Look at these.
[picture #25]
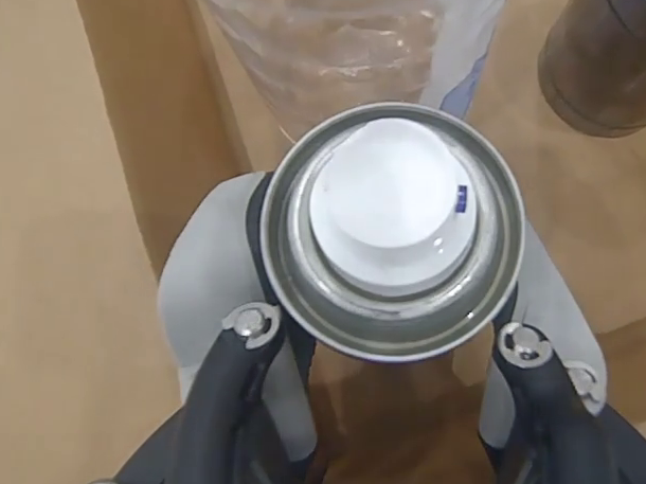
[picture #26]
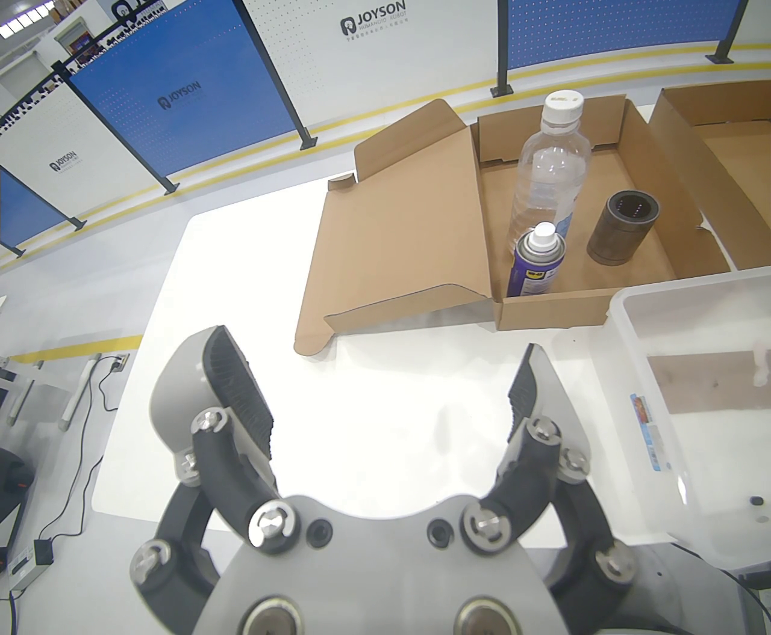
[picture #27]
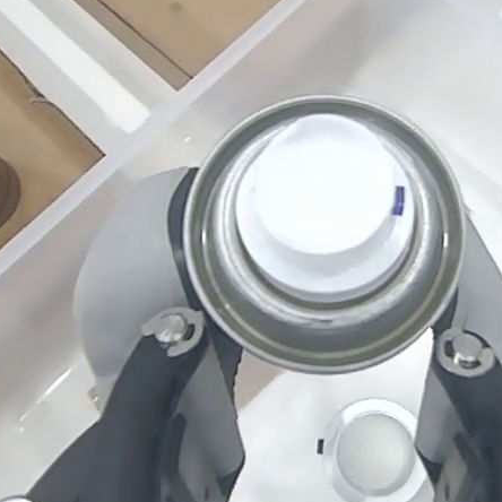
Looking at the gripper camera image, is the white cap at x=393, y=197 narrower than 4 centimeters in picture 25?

Yes.

